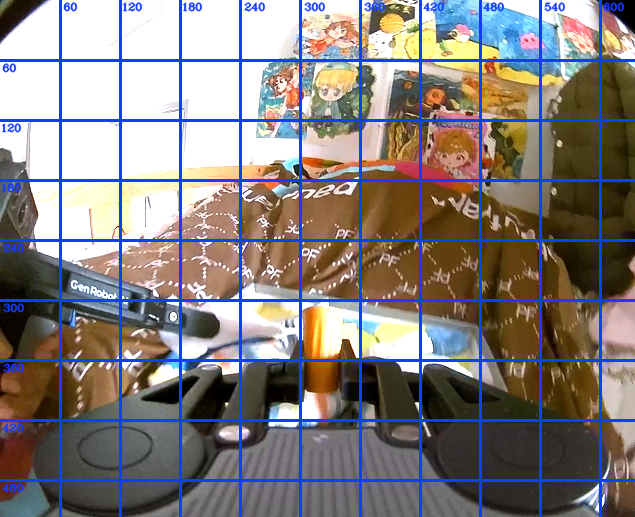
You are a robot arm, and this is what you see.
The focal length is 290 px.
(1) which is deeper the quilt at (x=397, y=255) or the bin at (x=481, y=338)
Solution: My answer is the quilt.
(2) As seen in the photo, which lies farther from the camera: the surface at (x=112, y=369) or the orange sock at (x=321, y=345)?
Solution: the surface at (x=112, y=369)
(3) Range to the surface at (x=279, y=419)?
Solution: The surface at (x=279, y=419) sits about 0.232 metres away.
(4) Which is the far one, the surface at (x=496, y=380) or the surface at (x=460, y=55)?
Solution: the surface at (x=460, y=55)
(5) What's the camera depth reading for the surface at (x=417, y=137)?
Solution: 0.932 metres from the camera.
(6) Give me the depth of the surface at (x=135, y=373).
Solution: 0.252 metres from the camera.
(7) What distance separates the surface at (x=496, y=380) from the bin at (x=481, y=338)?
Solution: It comes to 0.086 metres.
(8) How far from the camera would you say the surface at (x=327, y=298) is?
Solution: 0.426 metres, roughly.
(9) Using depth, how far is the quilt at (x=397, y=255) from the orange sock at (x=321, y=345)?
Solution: Around 0.432 metres, point to point.
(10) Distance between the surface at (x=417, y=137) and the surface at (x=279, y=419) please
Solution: Roughly 1.010 metres.
